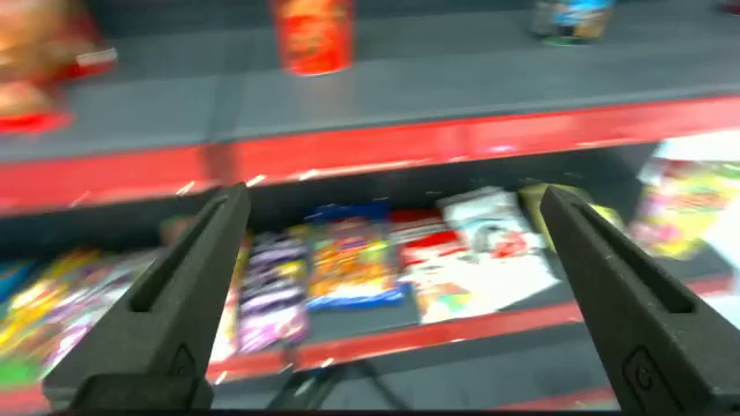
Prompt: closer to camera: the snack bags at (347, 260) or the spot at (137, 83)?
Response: The closer one is the spot at (137, 83).

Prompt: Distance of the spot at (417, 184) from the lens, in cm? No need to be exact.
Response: Depth: 83 centimeters.

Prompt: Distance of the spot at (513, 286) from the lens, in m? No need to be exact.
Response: Somewhere near 0.71 meters.

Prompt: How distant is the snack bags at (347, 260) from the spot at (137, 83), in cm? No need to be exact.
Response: I'd say 44 centimeters.

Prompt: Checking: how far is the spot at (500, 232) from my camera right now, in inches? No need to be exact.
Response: Depth: 30 inches.

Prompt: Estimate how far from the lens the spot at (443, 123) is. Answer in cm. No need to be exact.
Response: The depth is 36 centimeters.

